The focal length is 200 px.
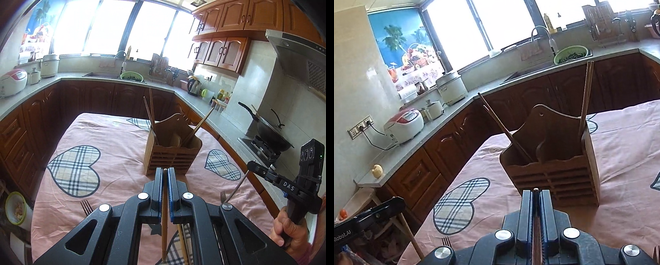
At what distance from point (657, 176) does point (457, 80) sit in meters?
1.885

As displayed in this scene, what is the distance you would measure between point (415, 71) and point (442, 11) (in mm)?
922

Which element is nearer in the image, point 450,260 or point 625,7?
point 450,260

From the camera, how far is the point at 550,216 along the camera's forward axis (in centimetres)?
8.8

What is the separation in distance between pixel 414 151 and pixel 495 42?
165.2 centimetres

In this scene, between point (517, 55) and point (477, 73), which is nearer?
point (517, 55)

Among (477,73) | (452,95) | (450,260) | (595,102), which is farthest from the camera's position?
(477,73)

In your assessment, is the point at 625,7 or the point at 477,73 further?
the point at 477,73

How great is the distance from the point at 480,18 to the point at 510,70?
0.812 m

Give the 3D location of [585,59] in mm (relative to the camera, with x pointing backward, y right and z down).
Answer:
(-1240, 611, -540)

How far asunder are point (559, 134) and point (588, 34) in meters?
1.710

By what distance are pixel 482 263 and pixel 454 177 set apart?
1.436 m

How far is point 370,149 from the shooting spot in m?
1.412

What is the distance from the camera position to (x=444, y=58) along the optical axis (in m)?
2.525

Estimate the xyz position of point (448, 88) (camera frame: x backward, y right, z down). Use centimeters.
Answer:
(-188.9, -49.1, -43.1)

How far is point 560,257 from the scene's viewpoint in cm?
6.5

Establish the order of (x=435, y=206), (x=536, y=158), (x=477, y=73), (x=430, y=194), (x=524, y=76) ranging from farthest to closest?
(x=477, y=73), (x=524, y=76), (x=430, y=194), (x=435, y=206), (x=536, y=158)

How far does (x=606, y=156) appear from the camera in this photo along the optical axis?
1.304ft

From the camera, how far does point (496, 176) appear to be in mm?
549

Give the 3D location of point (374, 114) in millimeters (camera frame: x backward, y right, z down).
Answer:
(-1501, -1100, -170)

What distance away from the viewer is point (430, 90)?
2.071m

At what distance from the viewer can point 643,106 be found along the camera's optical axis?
48.7cm

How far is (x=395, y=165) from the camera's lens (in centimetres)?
104.5
